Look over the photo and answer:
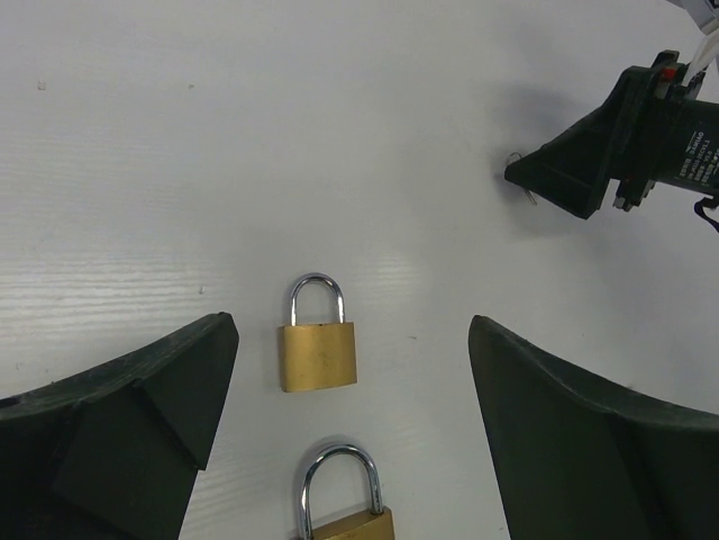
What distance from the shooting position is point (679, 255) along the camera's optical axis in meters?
0.519

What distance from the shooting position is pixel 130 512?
0.281 ft

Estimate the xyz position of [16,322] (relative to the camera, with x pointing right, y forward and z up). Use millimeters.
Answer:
(-170, 212, -23)

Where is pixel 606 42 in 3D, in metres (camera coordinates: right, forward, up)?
(0.278, 0.499, 0.266)

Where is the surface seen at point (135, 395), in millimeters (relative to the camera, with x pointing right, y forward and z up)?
(-45, 86, -24)

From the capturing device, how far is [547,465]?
8.4 cm

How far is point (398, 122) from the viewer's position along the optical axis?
0.339m

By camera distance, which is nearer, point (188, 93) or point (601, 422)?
point (601, 422)

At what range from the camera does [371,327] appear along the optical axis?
307 millimetres

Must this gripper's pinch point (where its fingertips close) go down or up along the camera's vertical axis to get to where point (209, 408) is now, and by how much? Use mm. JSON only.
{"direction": "down", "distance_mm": 22}

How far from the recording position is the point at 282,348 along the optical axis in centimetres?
27.0

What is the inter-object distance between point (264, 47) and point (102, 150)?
12.6 centimetres

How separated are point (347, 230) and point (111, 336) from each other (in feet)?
0.516

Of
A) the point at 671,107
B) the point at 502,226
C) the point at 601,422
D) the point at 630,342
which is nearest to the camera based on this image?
the point at 601,422

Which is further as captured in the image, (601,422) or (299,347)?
(299,347)

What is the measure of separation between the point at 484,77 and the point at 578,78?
0.464 ft

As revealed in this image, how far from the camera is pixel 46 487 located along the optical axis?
6.3 cm

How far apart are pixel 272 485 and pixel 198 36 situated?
0.279 metres

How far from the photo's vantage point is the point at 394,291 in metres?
0.319

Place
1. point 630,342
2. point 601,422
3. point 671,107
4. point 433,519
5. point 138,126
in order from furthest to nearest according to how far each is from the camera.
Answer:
point 630,342
point 433,519
point 671,107
point 138,126
point 601,422

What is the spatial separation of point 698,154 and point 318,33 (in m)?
0.268

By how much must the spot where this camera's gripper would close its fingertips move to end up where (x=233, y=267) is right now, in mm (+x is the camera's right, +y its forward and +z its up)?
(-75, 116, 20)

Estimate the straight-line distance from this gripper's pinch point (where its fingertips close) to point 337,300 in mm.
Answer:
146

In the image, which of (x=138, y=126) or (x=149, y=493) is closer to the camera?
(x=149, y=493)

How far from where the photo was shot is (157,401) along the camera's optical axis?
0.311 ft

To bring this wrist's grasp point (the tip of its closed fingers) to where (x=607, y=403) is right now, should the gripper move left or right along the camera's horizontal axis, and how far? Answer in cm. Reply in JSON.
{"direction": "right", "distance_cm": 4.7}

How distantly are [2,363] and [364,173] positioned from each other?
236 millimetres
